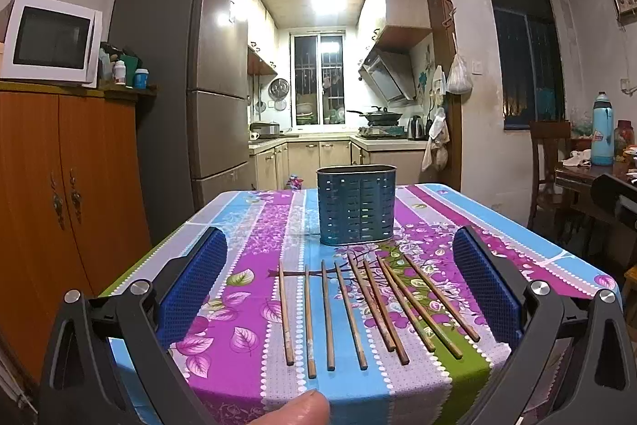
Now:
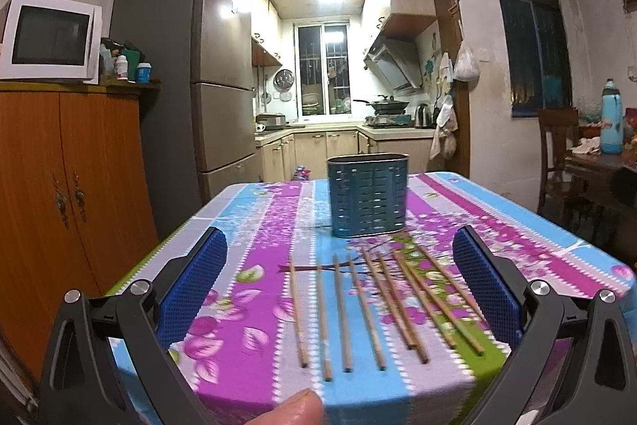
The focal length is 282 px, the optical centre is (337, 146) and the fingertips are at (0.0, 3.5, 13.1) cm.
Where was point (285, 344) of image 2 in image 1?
[273, 344]
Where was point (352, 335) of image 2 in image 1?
[336, 337]
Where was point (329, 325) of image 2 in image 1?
[315, 327]
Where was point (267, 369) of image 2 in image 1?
[255, 366]
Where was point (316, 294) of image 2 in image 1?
[303, 298]
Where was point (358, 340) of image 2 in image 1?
[341, 341]
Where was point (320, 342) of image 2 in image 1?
[305, 342]
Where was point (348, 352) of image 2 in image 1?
[332, 352]
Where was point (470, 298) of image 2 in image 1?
[451, 305]
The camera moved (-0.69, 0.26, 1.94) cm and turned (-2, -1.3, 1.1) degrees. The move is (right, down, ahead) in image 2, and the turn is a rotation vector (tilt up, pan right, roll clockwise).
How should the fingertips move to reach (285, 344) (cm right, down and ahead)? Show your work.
Same point in image 1: (273, 344)
Lens distortion: too large to triangulate
Depth ≈ 23.3 cm
Right of the camera ≈ -5.3 cm
Down from the camera ≈ 20.4 cm
Offset = (right, down, depth) − fingertips = (-5.3, 20.4, 23.3) − (0.0, 3.5, 13.1) = (-5.3, 16.9, 10.2) cm
Between the fingers? no
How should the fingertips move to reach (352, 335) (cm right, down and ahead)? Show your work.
Same point in image 1: (336, 337)
Lens distortion: too large to triangulate
Depth ≈ 24.7 cm
Right of the camera ≈ 1.6 cm
Down from the camera ≈ 19.9 cm
Offset = (right, down, depth) − fingertips = (1.6, 19.9, 24.7) − (0.0, 3.5, 13.1) = (1.6, 16.4, 11.6) cm
Between the fingers? no
